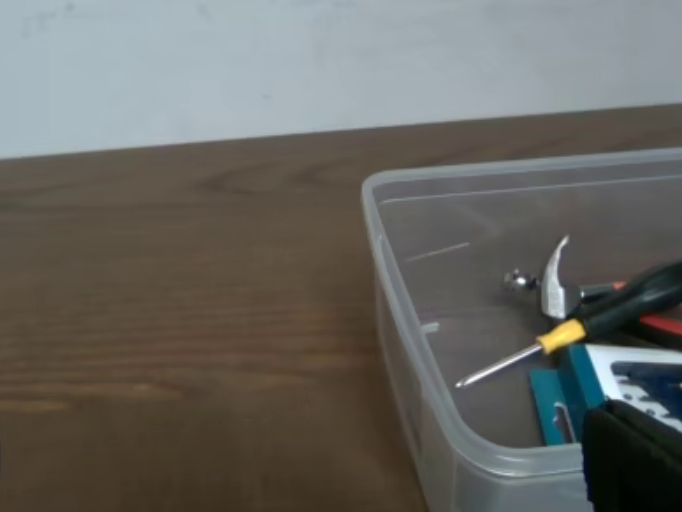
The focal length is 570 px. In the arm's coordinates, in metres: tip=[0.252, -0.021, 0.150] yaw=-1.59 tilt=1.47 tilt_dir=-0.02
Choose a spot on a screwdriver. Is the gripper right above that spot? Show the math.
Screwdriver: pixel (612, 308)
Spot straight below the gripper: below the picture
Offset right in the picture ~ 0.167 m
Offset up in the picture ~ 0.180 m
Picture right, in the arm's axes = (cos(yaw), sin(yaw)) = (cos(-1.59), sin(-1.59)) = (-0.019, -1.000)
Picture up, in the arm's axes = (-sin(yaw), cos(yaw)) = (1.000, -0.019)
Move = offset right * picture right + offset up * picture up = 0.167 * (-0.019, -1.000) + 0.180 * (1.000, -0.019) = (0.177, -0.170) m
Target = tip + move = (0.252, -0.021) + (0.177, -0.170) = (0.429, -0.191) m
Length of the move = sqrt(0.177**2 + (-0.170)**2) = 0.245 m
Lined up (within 0.02 m)? 0.245 >= 0.02, so no
